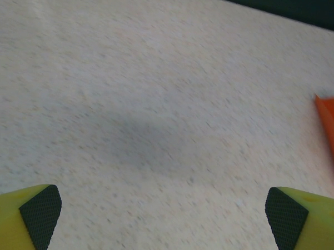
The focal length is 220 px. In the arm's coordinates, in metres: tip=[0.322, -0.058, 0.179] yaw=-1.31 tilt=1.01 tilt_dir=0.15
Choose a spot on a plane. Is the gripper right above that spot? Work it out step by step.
Plane: at (329, 123)
Where the gripper would land: (136, 223)
Offset right in the image ≈ 0.272 m
Offset up in the image ≈ 0.136 m
Image right, in the arm's axes = (cos(yaw), sin(yaw)) = (cos(-1.31), sin(-1.31)) = (0.258, -0.966)
Image up, in the arm's axes = (-sin(yaw), cos(yaw)) = (0.966, 0.258)
Move = offset right × image right + offset up × image up = 0.272 × (0.258, -0.966) + 0.136 × (0.966, 0.258) = (0.202, -0.228) m
New position = tip + move = (0.322, -0.058) + (0.202, -0.228) = (0.524, -0.286) m
Distance to move = √(0.202² + (-0.228)²) = 0.305 m
Lined up (within 0.02 m)? 0.305 ≥ 0.02, so no
